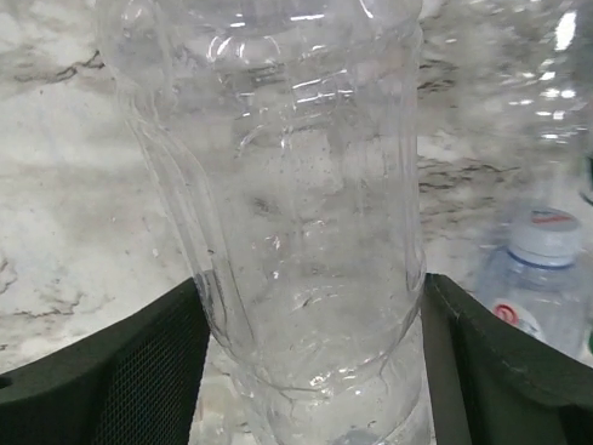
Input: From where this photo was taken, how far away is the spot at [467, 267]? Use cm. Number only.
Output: 28.0
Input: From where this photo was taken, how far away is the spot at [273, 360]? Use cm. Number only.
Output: 14.6
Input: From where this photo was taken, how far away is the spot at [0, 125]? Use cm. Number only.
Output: 20.8
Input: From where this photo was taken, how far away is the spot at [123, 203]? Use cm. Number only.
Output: 22.9
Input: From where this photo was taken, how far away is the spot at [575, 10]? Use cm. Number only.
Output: 23.2
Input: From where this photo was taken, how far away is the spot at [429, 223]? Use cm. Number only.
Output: 26.4
